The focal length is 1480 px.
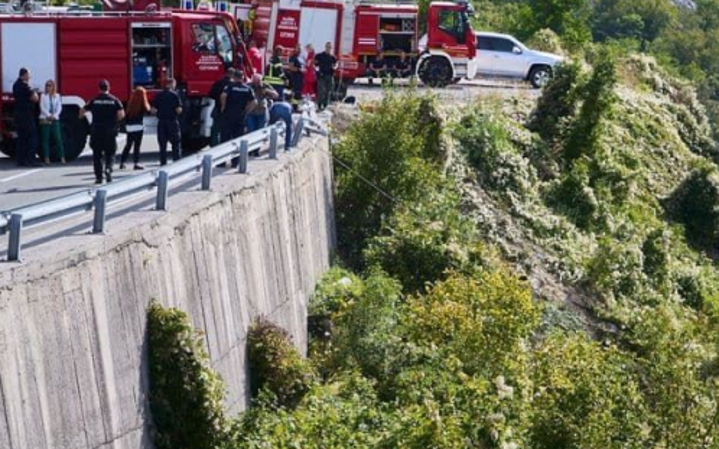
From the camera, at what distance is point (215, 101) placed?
25.5 meters

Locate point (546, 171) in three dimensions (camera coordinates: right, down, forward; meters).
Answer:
(4.78, -1.37, 37.93)

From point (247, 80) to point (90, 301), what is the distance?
13.9 m

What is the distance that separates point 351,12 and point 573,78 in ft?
19.9

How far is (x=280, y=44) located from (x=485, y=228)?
32.1ft

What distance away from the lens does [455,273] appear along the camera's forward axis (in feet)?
82.2

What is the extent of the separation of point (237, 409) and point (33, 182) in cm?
624

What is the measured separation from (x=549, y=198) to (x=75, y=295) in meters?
24.1

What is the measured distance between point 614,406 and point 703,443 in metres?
3.20

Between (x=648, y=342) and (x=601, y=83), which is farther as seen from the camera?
(x=601, y=83)

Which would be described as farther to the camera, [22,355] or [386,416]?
[386,416]

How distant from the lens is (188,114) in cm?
2680

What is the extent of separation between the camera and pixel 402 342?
2088 centimetres

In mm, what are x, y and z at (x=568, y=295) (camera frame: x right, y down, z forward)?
(4426, 1501, 31453)

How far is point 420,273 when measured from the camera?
25.7m

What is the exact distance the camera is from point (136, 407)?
47.4ft

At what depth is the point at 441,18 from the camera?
4166 cm

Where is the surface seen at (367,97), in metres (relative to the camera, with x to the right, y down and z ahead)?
(0.20, -3.18, 37.14)

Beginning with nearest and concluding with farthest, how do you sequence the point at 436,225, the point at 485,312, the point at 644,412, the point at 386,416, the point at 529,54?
the point at 644,412, the point at 386,416, the point at 485,312, the point at 436,225, the point at 529,54

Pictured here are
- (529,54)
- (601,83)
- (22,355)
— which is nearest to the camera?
(22,355)

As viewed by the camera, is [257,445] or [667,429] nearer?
[667,429]

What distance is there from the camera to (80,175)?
2297cm

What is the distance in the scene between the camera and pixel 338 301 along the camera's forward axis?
75.4 feet
